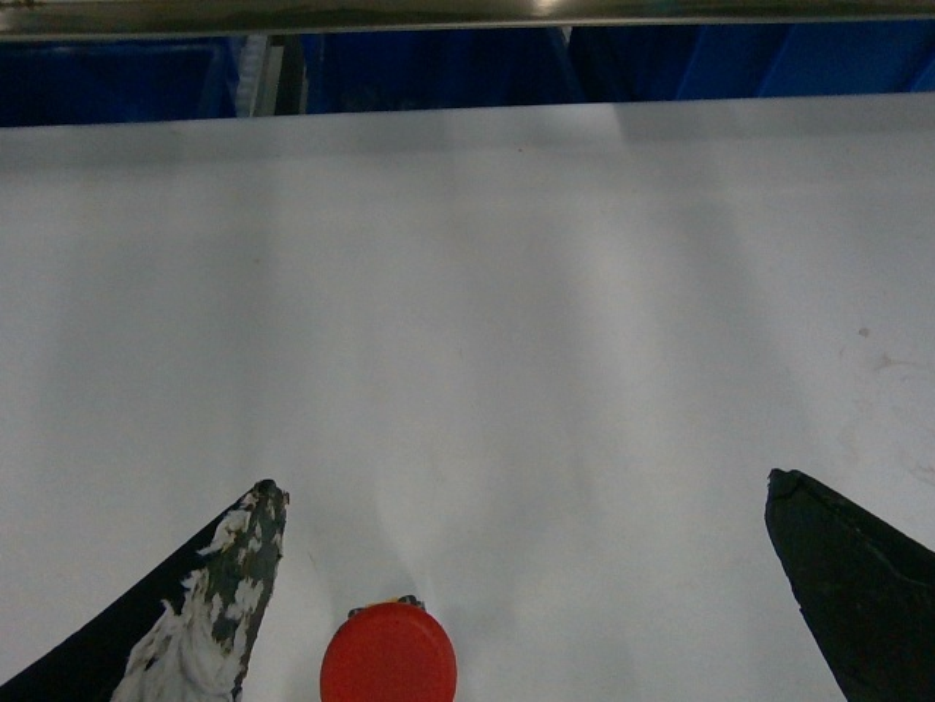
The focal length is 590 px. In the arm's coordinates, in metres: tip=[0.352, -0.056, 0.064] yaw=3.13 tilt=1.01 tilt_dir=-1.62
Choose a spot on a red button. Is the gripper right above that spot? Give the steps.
Red button: at (387, 658)
Going straight down, the gripper lands at: (486, 597)
Error right in the picture ≈ -0.030 m
Error up in the picture ≈ -0.022 m
Picture right, in the arm's axes = (cos(yaw), sin(yaw)) = (cos(3.13), sin(3.13)) = (-1.000, 0.012)
Picture up, in the arm's axes = (-sin(yaw), cos(yaw)) = (-0.012, -1.000)
Move = error right · picture right + error up · picture up = -0.030 · (-1.000, 0.012) + (-0.022) · (-0.012, -1.000) = (0.030, 0.022) m
Target = tip + move = (0.352, -0.056) + (0.030, 0.022) = (0.382, -0.034) m
Distance to move = √(0.030² + 0.022²) = 0.037 m
Lined up (within 0.02 m)? 0.037 ≥ 0.02, so no
